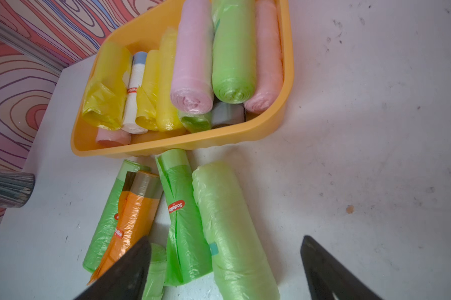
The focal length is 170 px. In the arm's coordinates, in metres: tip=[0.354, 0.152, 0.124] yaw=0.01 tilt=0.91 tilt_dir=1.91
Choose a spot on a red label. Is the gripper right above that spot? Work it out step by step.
Red label: at (177, 205)
Going straight down, the gripper lands at: (264, 234)
Offset right in the picture ~ -0.094 m
Offset up in the picture ~ 0.028 m
Picture right, in the arm's axes = (cos(yaw), sin(yaw)) = (cos(0.01), sin(0.01)) = (1.000, 0.010)
Picture up, in the arm's axes = (-sin(yaw), cos(yaw)) = (-0.010, 1.000)
Move = offset right * picture right + offset up * picture up = -0.094 * (1.000, 0.010) + 0.028 * (-0.010, 1.000) = (-0.094, 0.027) m
Goal = tip + move = (0.354, 0.152) + (-0.094, 0.027) = (0.260, 0.179) m
Length of the move = sqrt((-0.094)**2 + 0.027**2) = 0.098 m
Lined up (within 0.02 m)? 0.098 >= 0.02, so no
